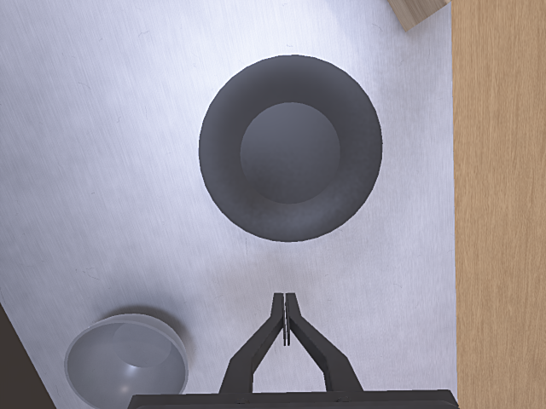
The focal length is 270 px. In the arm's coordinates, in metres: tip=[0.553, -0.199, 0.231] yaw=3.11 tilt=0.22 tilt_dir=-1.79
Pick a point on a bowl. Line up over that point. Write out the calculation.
Bowl: pixel (125, 361)
Going straight down, the gripper lands at: (272, 221)
Offset right in the picture ≈ -0.173 m
Offset up in the picture ≈ -0.170 m
Picture right, in the arm's axes = (cos(yaw), sin(yaw)) = (cos(3.11), sin(3.11)) = (-1.000, 0.032)
Picture up, in the arm's axes = (-sin(yaw), cos(yaw)) = (-0.032, -1.000)
Move = offset right × picture right + offset up × picture up = -0.173 × (-1.000, 0.032) + (-0.170) × (-0.032, -1.000) = (0.178, 0.164) m
Goal = tip + move = (0.553, -0.199) + (0.178, 0.164) = (0.731, -0.035) m
Length of the move = √(0.178² + 0.164²) = 0.242 m
Already lined up (within 0.02 m)? 0.242 ≥ 0.02, so no
